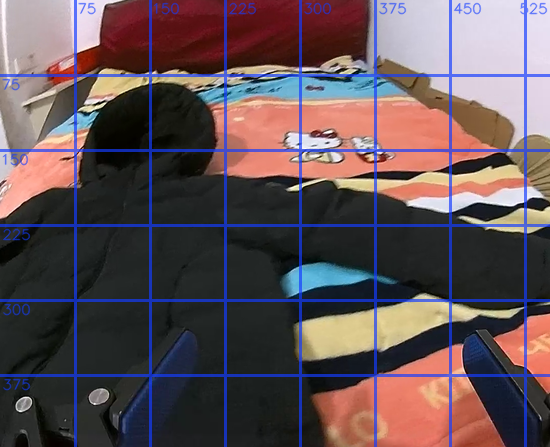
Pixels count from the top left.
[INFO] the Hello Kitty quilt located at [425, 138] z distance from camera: 72.1 centimetres
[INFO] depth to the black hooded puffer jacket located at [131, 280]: 34.4 centimetres
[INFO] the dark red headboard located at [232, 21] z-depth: 138.4 centimetres
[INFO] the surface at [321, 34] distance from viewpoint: 145.4 centimetres
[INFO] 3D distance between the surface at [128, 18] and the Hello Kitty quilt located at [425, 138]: 162.6 centimetres
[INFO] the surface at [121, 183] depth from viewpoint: 53.8 centimetres
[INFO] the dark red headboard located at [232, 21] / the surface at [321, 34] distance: 48.0 centimetres
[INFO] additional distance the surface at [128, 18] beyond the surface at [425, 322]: 101.6 centimetres
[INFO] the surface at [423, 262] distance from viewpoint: 32.8 centimetres
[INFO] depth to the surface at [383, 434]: 18.4 centimetres
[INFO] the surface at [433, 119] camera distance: 78.9 centimetres
